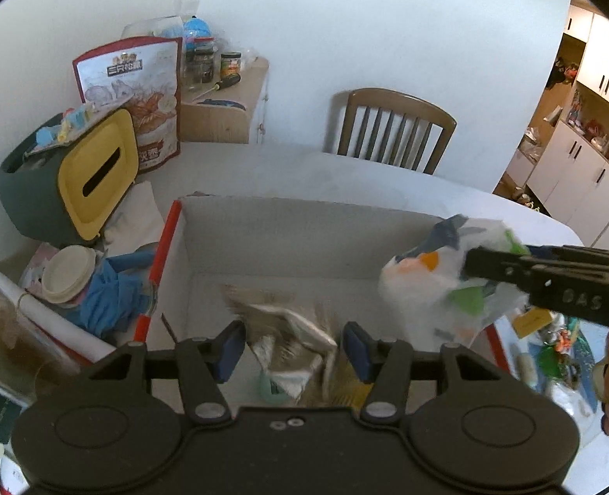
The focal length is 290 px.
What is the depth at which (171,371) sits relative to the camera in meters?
0.085

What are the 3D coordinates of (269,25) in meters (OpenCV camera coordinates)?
(-0.118, -0.808, 0.820)

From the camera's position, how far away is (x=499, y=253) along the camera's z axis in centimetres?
14.8

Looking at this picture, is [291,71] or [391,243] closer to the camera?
[391,243]

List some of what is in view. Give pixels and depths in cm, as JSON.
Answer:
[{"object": "blue cloth", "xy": [108, 301], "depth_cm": 24.2}, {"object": "plastic bag", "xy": [423, 289], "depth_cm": 16.6}, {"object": "open cardboard box", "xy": [303, 235], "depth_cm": 29.3}, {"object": "tall snack pouch", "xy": [139, 103], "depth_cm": 35.4}, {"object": "crumpled silver snack bag", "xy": [290, 336], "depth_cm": 13.0}, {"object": "lidded cup", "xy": [67, 274], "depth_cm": 25.1}]

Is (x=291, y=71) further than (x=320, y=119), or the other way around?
(x=320, y=119)

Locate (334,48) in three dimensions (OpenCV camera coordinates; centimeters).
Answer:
(11.6, -74.6, 89.9)

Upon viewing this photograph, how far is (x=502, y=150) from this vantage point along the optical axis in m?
1.189

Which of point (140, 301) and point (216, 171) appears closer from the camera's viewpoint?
point (140, 301)

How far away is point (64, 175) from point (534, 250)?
0.435 meters

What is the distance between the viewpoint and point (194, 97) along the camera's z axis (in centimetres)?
61.9

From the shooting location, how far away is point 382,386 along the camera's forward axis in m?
0.069

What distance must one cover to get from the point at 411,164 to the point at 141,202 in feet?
3.601

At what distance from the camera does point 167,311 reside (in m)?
0.213

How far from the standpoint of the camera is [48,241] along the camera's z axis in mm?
272

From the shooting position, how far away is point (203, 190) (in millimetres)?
427

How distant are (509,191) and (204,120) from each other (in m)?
2.879

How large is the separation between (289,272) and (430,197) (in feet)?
1.124
